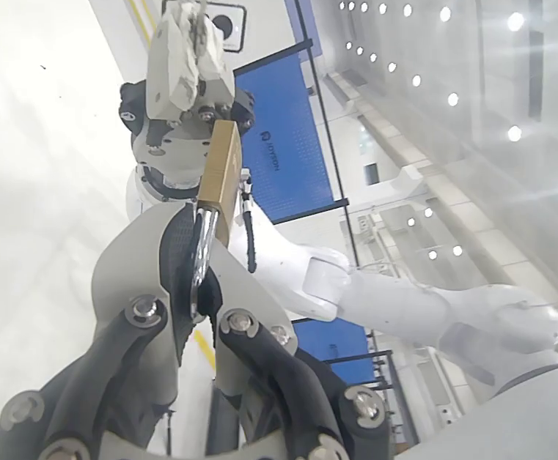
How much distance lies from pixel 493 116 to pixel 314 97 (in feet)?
9.912

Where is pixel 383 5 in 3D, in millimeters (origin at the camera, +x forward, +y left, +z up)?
(5993, -1677, 3613)

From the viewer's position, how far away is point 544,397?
0.411m

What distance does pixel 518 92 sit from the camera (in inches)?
177.67

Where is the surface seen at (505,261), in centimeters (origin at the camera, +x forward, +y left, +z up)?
(531.6, -304.5, -42.8)

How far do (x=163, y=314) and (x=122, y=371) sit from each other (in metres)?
0.018

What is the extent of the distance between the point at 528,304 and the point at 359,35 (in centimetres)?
698.6

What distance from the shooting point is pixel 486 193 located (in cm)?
561.6

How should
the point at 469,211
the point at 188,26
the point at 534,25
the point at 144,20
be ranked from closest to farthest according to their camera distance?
the point at 188,26 → the point at 144,20 → the point at 534,25 → the point at 469,211

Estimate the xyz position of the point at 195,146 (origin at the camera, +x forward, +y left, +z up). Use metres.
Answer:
(0.222, 0.053, 0.054)

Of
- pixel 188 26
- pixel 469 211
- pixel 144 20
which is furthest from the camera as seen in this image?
pixel 469 211

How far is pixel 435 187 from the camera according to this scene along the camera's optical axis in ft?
20.144

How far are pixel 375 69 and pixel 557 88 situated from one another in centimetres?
320.8

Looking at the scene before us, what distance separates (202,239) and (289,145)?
10.169 ft

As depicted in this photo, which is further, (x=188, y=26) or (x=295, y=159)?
(x=295, y=159)

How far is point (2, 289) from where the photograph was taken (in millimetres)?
252

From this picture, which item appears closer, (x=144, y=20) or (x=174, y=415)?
(x=174, y=415)

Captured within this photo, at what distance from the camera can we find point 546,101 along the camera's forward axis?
13.875ft

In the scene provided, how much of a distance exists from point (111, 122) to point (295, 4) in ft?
8.427

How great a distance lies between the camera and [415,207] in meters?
6.533

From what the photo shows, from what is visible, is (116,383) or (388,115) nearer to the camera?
(116,383)

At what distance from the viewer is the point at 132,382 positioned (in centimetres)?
7.5

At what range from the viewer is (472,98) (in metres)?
5.196
